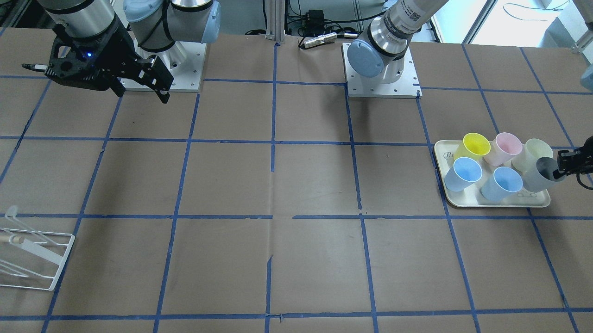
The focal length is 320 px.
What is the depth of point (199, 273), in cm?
77.1
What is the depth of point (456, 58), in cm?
118.4
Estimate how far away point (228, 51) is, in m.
1.154
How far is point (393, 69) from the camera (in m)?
1.062
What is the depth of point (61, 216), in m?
0.827
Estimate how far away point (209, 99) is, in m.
1.039
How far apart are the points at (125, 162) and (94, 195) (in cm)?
11.7
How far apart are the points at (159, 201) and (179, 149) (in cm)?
16.9
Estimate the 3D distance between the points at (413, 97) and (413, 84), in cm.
5.0
